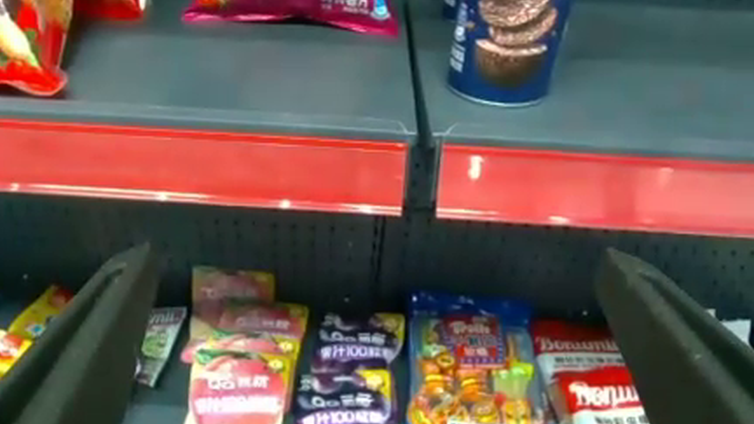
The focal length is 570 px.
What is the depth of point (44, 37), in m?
0.34
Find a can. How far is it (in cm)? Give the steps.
Pixel: (515, 0)
Edge pixels: (456, 24), (559, 40)
Span in pixels = sqrt((559 - 456)**2 + (40 - 24)**2) = 104 px
Physical span ~ 6.1 cm
Distance from the camera = focal length * physical span / span in pixels = 570 * 6.1 / 104 = 33.4 cm
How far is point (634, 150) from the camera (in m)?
0.30
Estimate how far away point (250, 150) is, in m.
0.31
